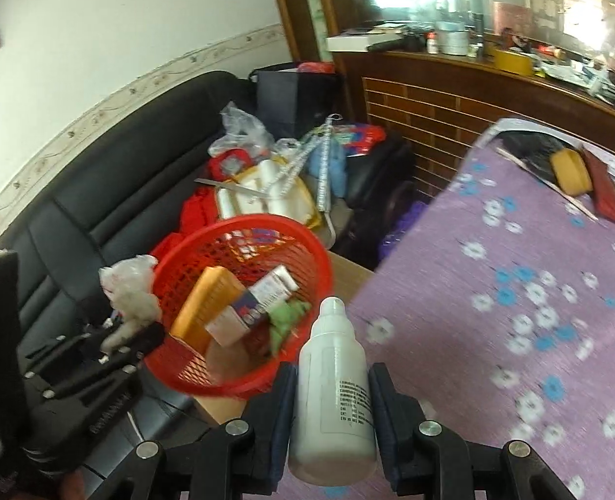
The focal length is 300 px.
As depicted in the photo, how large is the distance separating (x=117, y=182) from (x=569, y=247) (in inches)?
45.71

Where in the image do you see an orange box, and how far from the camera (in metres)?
(203, 307), 0.324 metres

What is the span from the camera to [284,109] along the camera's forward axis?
0.99 meters

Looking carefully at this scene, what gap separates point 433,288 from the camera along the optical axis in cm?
26.1

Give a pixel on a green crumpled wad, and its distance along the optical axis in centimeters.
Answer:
(286, 321), 32.3 centimeters

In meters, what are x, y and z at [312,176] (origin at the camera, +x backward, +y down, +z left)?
(-0.897, -0.223, -0.013)

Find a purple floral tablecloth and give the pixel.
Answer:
(555, 326)

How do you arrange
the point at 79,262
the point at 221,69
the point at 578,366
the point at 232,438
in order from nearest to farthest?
the point at 232,438 → the point at 578,366 → the point at 79,262 → the point at 221,69

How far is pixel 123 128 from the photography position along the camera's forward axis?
2.895 feet

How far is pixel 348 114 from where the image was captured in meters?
1.15

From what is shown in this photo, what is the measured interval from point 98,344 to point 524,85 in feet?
3.03

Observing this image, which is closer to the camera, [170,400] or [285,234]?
[285,234]

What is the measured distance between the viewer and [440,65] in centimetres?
69.6

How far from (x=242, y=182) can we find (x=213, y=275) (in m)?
0.62

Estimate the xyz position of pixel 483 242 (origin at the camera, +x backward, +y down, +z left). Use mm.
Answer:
(-286, -13, -189)

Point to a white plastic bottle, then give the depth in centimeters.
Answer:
(332, 385), 9.2 centimeters

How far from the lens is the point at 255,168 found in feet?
3.00

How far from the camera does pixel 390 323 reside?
24.7 cm

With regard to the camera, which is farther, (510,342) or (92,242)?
(92,242)

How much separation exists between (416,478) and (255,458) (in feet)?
0.13

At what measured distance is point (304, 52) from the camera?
114.5cm
